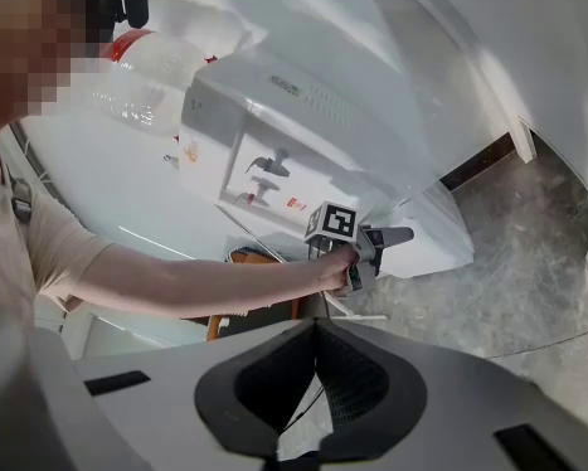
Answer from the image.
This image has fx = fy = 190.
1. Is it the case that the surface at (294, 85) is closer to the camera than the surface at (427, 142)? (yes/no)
Yes
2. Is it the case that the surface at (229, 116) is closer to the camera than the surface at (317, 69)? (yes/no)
Yes
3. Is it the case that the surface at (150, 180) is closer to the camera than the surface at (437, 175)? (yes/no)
No
